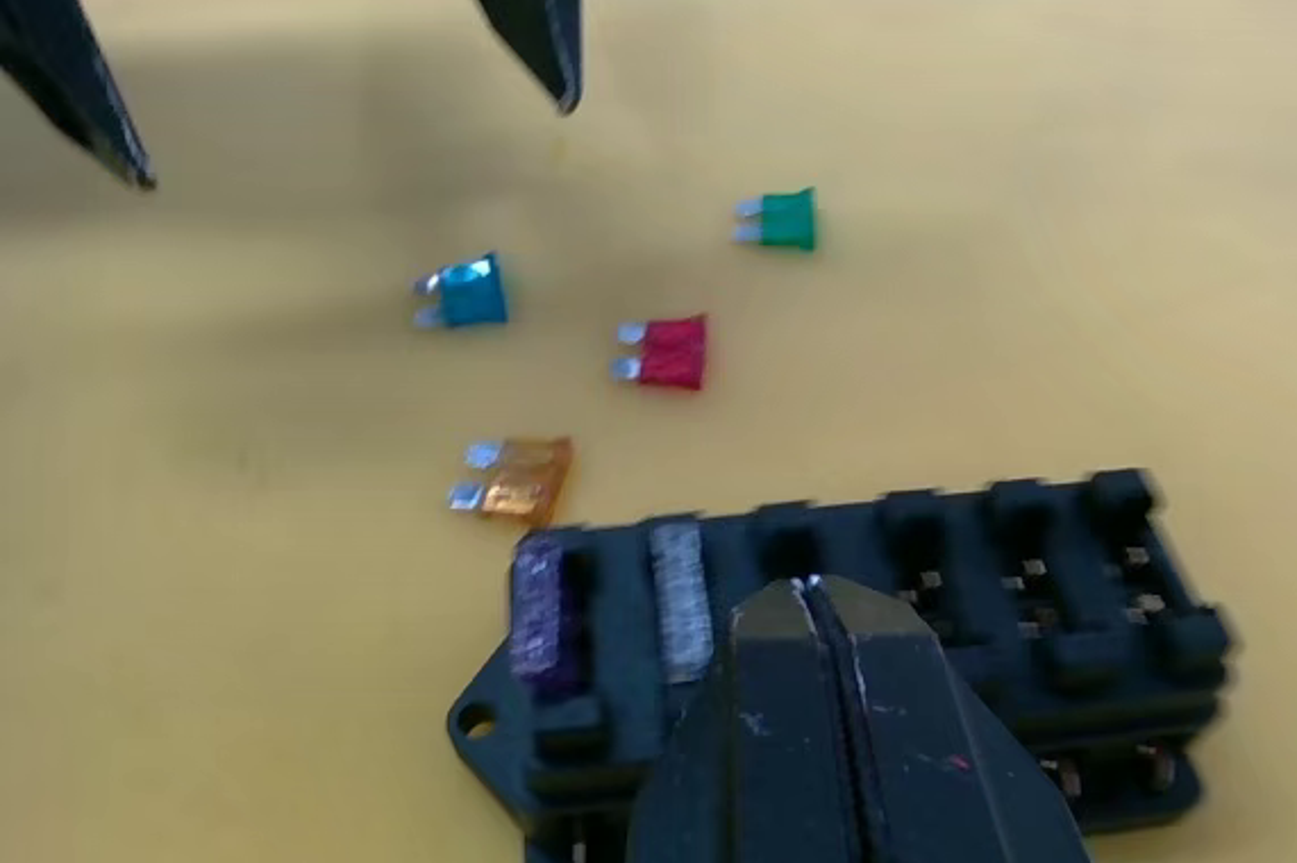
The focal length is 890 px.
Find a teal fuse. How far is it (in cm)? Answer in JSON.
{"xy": [768, 219], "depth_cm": 21.3}
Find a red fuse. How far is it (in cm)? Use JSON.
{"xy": [673, 344], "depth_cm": 19.1}
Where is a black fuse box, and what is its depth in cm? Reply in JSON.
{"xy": [1057, 602], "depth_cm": 13.0}
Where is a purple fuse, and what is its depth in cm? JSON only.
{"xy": [541, 609], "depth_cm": 12.4}
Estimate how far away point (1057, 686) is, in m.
0.122
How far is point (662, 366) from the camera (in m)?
0.187
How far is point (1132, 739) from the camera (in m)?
0.126
